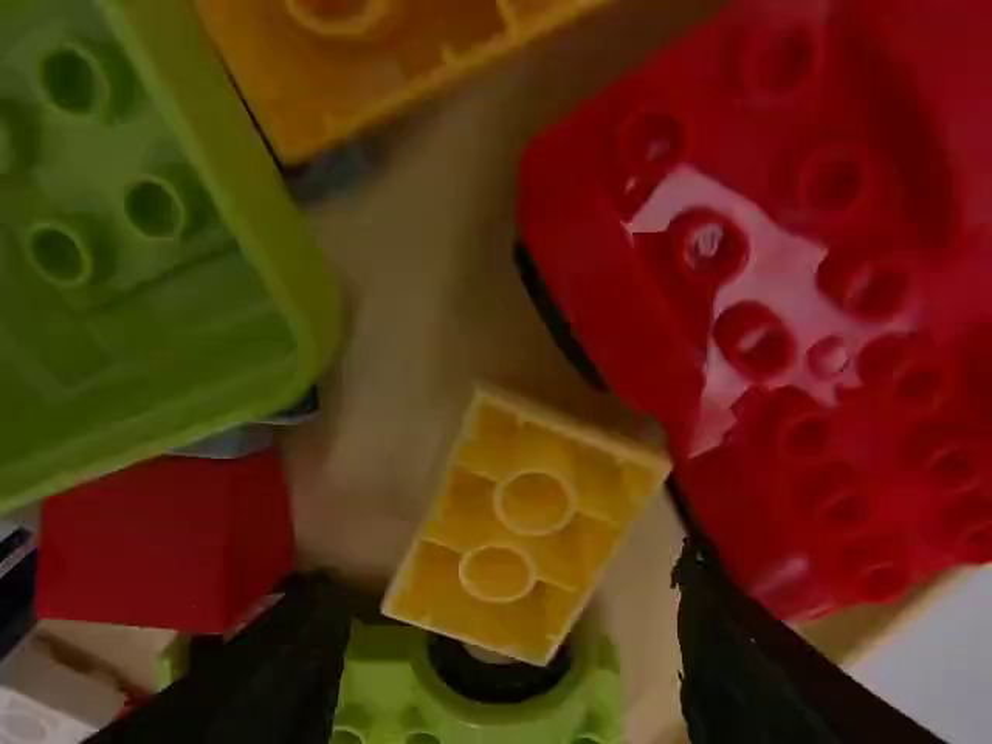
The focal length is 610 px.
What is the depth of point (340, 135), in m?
0.074
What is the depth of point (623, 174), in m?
0.071
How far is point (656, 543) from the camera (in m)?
0.126
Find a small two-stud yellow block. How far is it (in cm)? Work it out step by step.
Position in the image: (520, 529)
Endpoints: (437, 495), (603, 568)
Apparent span = sqrt((603 - 437)**2 + (568 - 495)**2) = 181 px
Real span ~ 2.8 cm
Depth = focal length * real span / apparent span = 610 * 2.8 / 181 = 9.4 cm
